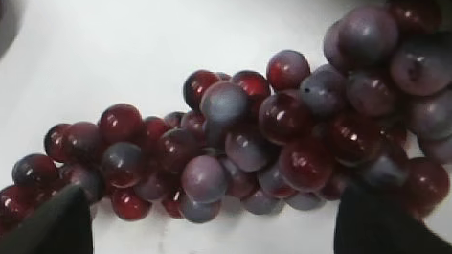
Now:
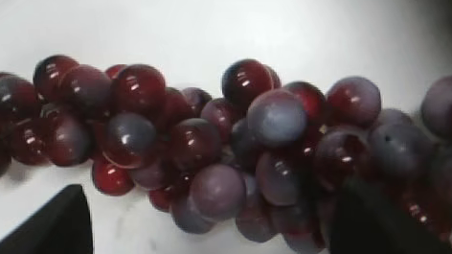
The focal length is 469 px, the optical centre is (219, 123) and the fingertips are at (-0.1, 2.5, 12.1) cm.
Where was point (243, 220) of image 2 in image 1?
[242, 198]
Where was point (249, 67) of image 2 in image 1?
[199, 76]
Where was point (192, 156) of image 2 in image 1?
[175, 158]
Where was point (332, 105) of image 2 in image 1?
[271, 80]
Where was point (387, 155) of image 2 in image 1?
[312, 101]
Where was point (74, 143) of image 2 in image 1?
[87, 185]
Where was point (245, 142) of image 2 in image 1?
[213, 133]
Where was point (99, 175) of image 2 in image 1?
[118, 207]
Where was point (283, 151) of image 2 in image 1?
[240, 127]
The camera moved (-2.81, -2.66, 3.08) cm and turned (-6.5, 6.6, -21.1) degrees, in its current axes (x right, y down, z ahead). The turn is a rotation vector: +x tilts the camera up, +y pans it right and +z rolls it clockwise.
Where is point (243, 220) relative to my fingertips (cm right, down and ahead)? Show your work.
In image 1: (242, 198)
Lens distortion: small
With the camera's turn undone = (242, 198) rotated by (6.5, -6.6, 21.1) degrees = (170, 139)
Disparity in y = 139 - 220 = -81 px
Pixels from centre = 139 - 123 = 16 px
Depth = (focal length * move down - pixels from centre * move ahead) / disparity = (469 * (-2.66) - 16 * 3.08) / (-81) = (-1247.54 - 49.28) / (-81) = -1296.82 / (-81) = 16.0 cm
Right of the camera = (x - centre x) * depth / focal length = (243 - 219) * 16.0 / 469 = 0.8 cm
Down from the camera = (y - centre y) * depth / focal length = (220 - 123) * 16.0 / 469 = 3.3 cm
From the fingertips = (right, down, depth) - fingertips = (0.8, 3.3, 16.0) - (-0.1, 2.5, 12.1) = (0.9, 0.8, 3.9) cm
Between the fingers? no
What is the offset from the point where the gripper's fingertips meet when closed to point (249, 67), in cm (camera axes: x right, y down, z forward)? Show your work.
In image 1: (199, 76)
Lens distortion: small
With the camera's turn undone = (199, 76) rotated by (6.5, -6.6, 21.1) degrees = (173, 8)
Disparity in x = 173 - 249 = -76 px
Pixels from centre = 173 - 219 = -46 px
Depth = (focal length * move right - pixels from centre * move ahead) / disparity = (469 * (-2.81) - (-46) * 3.08) / (-76) = (-1317.89 - (-141.68)) / (-76) = -1176.21 / (-76) = 15.5 cm
Right of the camera = (x - centre x) * depth / focal length = (249 - 219) * 15.5 / 469 = 1.0 cm
Down from the camera = (y - centre y) * depth / focal length = (67 - 123) * 15.5 / 469 = -1.9 cm
From the fingertips = (right, down, depth) - fingertips = (1.0, -1.9, 15.5) - (-0.1, 2.5, 12.1) = (1.1, -4.4, 3.4) cm
Between the fingers? no
